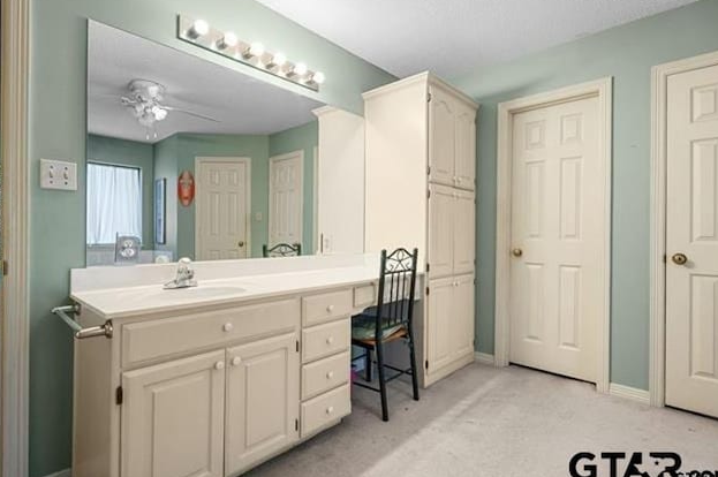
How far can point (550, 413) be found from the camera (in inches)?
87.4

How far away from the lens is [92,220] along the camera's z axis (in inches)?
65.6

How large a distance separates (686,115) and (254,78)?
8.36ft

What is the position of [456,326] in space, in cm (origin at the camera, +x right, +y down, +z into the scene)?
(75, 67, 288)

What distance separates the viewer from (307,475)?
1.65 meters

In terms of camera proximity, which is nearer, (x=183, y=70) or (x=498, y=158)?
(x=183, y=70)

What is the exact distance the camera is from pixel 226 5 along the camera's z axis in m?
2.06

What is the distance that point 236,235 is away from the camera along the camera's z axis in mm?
2176

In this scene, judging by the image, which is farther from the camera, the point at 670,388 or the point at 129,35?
the point at 670,388

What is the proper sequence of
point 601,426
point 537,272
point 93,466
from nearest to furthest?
point 93,466 < point 601,426 < point 537,272

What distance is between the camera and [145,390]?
1.27 metres

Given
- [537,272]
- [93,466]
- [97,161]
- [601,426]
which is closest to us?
[93,466]

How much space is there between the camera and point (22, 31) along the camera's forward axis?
1.46 meters

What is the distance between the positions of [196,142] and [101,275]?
0.82 metres

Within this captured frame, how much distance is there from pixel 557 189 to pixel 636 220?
557 mm

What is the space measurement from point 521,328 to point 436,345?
2.66ft

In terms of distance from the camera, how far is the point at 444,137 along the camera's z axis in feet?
8.82

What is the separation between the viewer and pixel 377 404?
7.63 feet

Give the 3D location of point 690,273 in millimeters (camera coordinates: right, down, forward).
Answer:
(1950, 206, 2196)

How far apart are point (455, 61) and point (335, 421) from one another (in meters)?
2.72

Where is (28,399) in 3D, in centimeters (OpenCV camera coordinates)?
(-130, 63, 150)

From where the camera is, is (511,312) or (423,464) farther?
(511,312)

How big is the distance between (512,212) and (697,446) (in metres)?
1.75
